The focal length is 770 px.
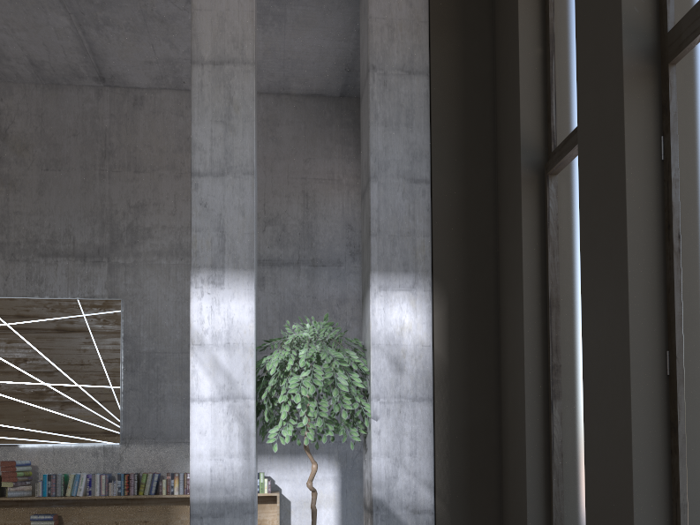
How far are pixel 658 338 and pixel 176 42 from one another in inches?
236

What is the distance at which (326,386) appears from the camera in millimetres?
4896

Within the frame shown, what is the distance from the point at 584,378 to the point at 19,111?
23.2ft

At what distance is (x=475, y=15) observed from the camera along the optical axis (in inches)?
218

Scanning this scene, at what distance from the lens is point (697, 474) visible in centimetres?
295

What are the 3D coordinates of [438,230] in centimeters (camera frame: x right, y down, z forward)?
(58, -20, 519)

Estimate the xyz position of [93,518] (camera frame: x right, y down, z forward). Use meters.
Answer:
(-2.66, 2.62, 7.73)

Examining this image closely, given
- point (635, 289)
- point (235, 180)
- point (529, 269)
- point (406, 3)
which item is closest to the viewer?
point (635, 289)

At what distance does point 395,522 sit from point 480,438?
0.78 m

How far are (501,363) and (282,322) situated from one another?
12.5 ft

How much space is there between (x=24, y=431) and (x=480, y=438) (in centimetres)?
512

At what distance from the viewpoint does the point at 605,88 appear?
363 cm

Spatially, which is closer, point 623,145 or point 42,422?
point 623,145

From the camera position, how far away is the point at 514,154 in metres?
4.95

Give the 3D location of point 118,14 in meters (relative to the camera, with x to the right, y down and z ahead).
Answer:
(-2.04, -2.15, 7.39)

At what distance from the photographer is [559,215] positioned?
15.3 feet

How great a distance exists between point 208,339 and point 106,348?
11.9 ft

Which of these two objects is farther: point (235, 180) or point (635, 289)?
point (235, 180)

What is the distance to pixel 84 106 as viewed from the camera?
8695 millimetres

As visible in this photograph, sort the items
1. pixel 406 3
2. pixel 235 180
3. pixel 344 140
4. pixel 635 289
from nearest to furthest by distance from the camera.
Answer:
pixel 635 289, pixel 235 180, pixel 406 3, pixel 344 140

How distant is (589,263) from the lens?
3.68 metres

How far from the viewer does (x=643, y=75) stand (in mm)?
3464

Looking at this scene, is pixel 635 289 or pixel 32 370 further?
pixel 32 370
